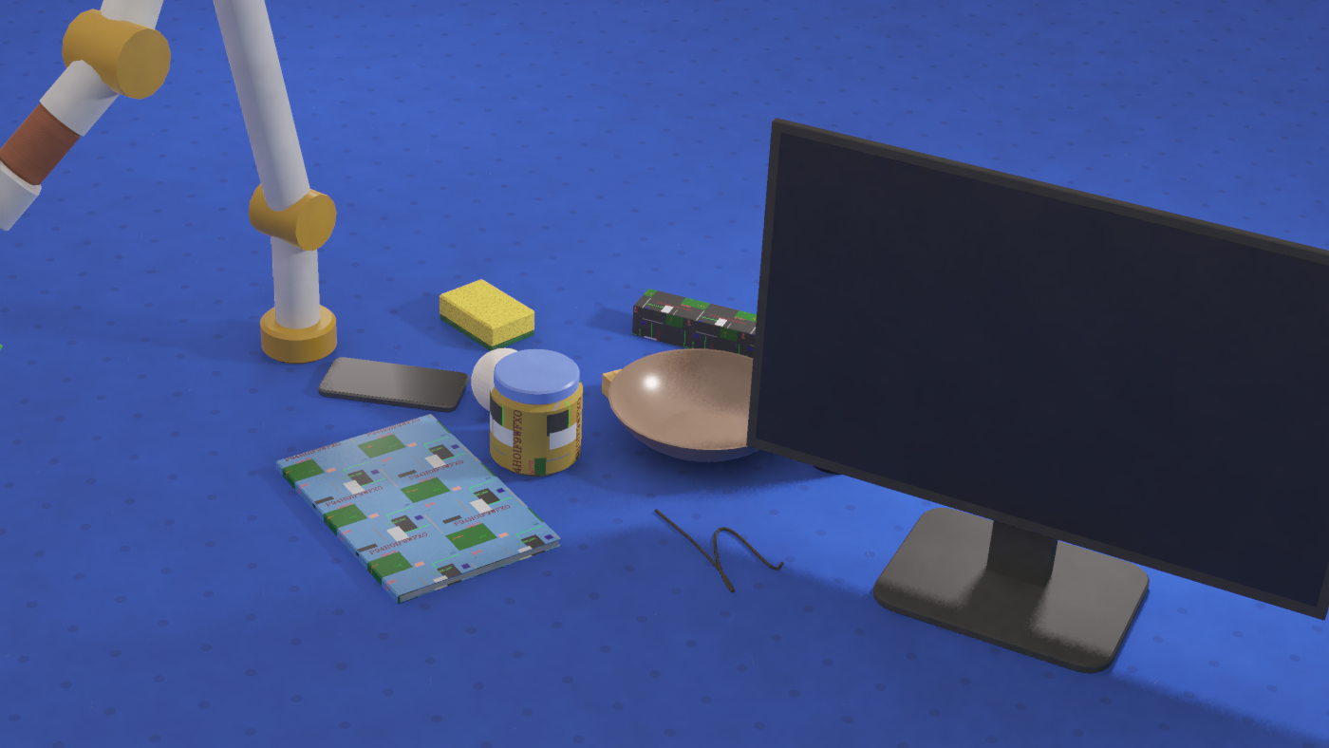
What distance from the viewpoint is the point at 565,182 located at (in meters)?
2.566

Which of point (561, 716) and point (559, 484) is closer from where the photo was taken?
point (561, 716)

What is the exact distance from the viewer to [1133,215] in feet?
5.474

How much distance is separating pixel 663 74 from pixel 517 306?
0.732 m

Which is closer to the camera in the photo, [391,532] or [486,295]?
[391,532]

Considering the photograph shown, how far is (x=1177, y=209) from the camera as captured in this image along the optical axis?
8.468ft

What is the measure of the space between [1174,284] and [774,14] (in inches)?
58.67

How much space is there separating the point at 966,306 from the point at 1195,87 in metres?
1.284

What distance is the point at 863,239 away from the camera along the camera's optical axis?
1.790 metres

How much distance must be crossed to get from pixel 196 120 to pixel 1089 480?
136.6 cm

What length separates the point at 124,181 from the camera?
2513mm

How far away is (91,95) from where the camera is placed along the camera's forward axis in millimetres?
1717

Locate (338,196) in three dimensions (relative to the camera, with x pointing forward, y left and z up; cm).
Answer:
(250.4, 39.1, 21.2)

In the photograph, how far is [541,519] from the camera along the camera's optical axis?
1.938 metres

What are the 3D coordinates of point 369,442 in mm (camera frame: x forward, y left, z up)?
(2035, 287, -67)

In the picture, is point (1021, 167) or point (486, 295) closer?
point (486, 295)

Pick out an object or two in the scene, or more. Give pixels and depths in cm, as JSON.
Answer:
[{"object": "phone", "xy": [394, 384], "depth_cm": 213.1}, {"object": "sponge", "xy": [487, 315], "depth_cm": 221.5}]

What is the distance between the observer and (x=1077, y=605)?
1.863 meters
